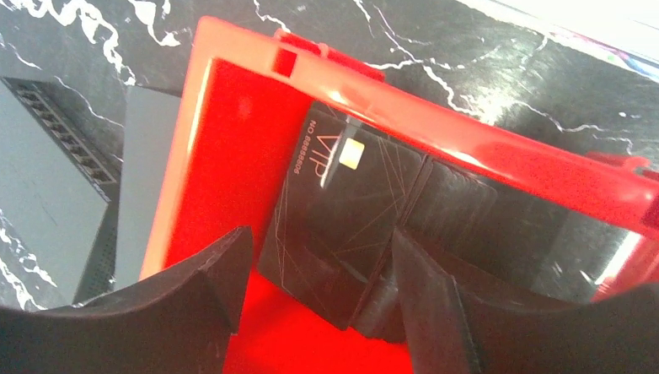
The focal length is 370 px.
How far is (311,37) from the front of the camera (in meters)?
0.178

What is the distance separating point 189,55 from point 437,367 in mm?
208

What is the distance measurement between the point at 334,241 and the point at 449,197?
0.054 metres

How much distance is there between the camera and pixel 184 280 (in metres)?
0.087

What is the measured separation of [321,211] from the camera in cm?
16.9

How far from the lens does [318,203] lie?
16.8cm

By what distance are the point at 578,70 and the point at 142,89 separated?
0.207 m

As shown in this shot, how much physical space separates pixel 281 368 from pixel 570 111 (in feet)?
0.472

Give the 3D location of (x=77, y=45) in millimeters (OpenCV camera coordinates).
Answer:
(-187, -105, 266)

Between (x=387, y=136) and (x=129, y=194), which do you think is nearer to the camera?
(x=387, y=136)

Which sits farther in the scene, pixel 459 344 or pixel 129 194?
pixel 129 194

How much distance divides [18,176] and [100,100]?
3.80 inches

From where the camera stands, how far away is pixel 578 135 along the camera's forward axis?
0.438 feet

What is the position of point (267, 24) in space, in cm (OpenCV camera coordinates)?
(-3.2, -8.5, 18.9)

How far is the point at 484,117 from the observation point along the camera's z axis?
147 millimetres

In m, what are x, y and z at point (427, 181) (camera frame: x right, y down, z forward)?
(0.041, -0.002, 0.153)

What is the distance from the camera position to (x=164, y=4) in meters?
0.221

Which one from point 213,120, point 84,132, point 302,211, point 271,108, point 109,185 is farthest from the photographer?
point 84,132

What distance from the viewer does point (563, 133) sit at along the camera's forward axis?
135mm

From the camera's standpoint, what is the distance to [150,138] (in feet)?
0.671

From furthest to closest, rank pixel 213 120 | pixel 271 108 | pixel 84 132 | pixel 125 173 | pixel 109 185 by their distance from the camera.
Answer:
pixel 84 132
pixel 109 185
pixel 125 173
pixel 271 108
pixel 213 120

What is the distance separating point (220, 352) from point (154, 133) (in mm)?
142
